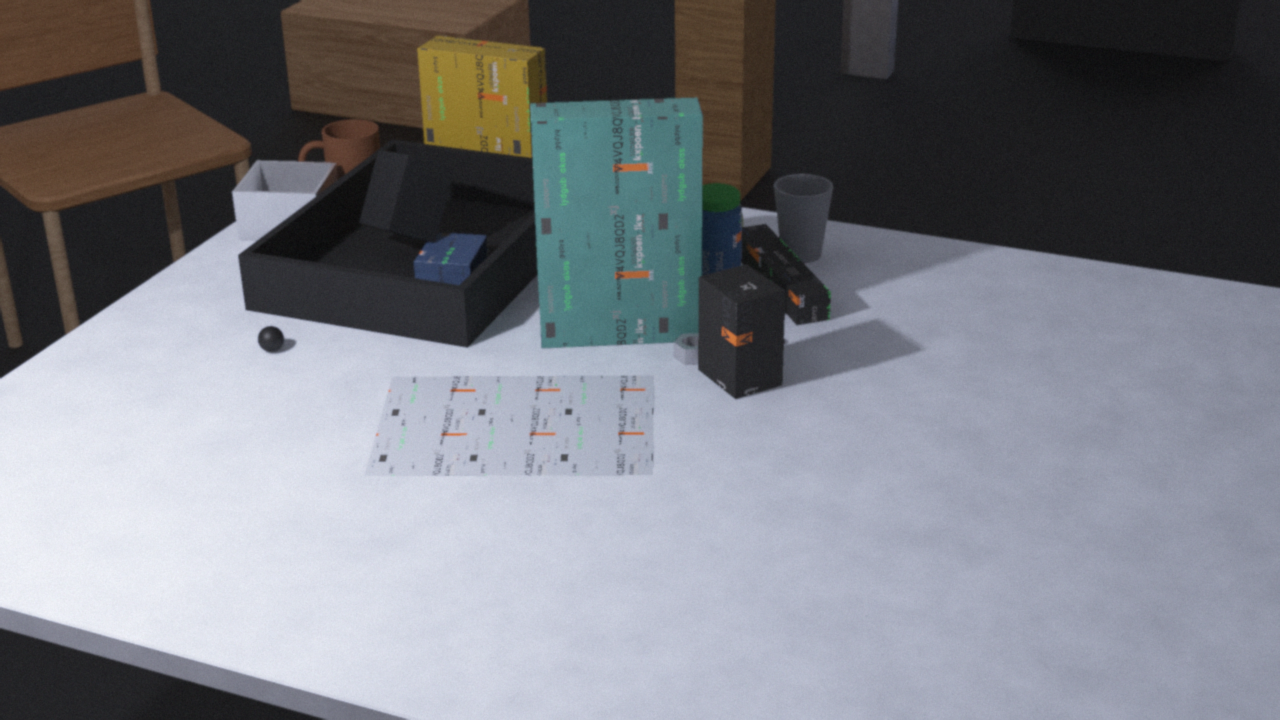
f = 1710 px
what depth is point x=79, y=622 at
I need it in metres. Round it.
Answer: 1.6
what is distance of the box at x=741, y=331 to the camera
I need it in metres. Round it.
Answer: 1.9
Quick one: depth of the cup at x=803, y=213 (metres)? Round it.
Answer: 2.2
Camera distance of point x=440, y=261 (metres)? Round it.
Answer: 2.1
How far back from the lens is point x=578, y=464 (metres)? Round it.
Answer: 1.8
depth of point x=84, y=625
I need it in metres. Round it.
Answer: 1.5
